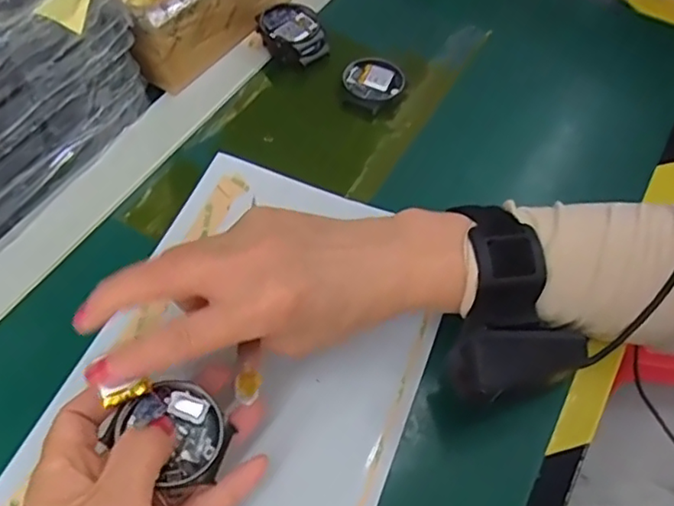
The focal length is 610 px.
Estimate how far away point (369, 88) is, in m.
0.435
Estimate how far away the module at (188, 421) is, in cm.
26.7
